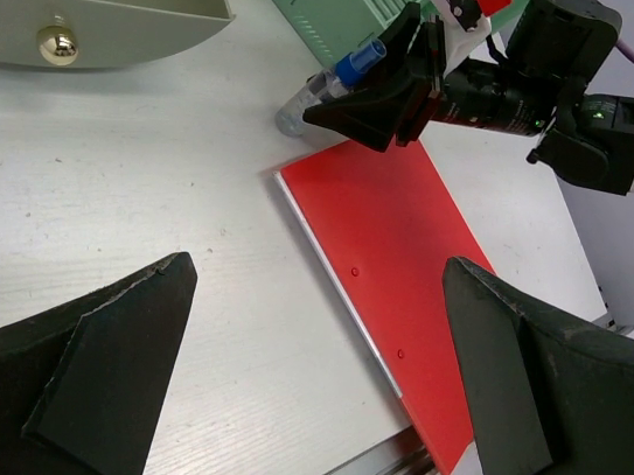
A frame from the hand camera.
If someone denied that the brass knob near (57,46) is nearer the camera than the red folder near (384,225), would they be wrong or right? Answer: wrong
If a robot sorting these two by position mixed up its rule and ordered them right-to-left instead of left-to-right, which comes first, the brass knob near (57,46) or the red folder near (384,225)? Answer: the red folder
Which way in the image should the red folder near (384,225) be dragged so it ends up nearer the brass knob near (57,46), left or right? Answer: left
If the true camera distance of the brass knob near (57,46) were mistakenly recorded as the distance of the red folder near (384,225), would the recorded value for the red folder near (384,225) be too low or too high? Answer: too low
